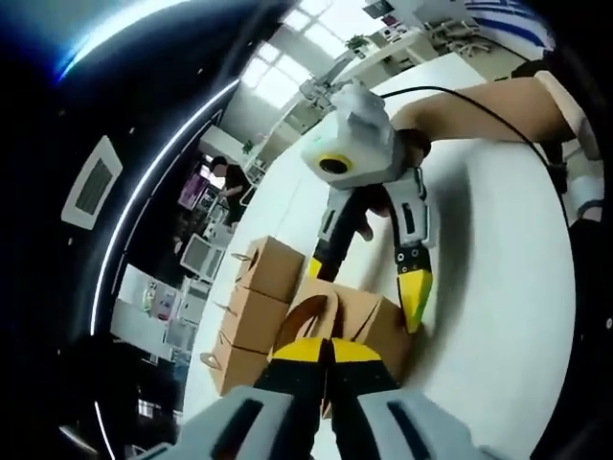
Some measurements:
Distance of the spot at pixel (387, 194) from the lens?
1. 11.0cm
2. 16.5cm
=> 2. 16.5cm
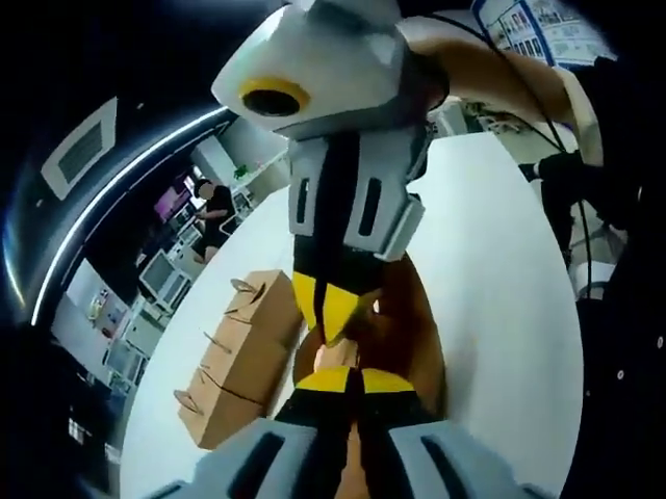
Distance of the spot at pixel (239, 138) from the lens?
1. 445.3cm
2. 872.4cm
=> 1. 445.3cm
